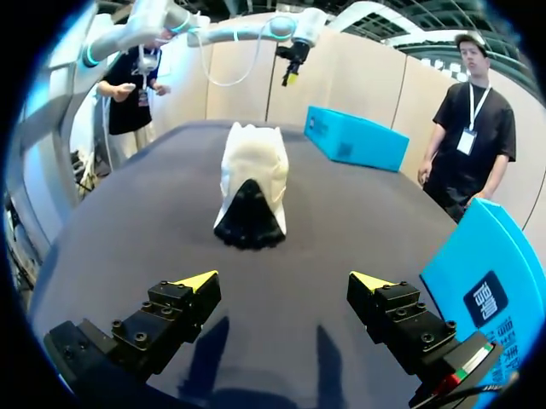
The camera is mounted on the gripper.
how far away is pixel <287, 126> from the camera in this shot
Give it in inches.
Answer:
35.2
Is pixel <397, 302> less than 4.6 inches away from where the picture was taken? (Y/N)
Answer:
Y.
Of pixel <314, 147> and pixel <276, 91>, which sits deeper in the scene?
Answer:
pixel <276, 91>
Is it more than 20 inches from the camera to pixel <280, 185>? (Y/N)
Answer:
N.
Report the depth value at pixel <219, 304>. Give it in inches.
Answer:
5.8
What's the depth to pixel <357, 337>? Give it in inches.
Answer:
5.2
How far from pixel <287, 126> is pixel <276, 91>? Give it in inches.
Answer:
36.0
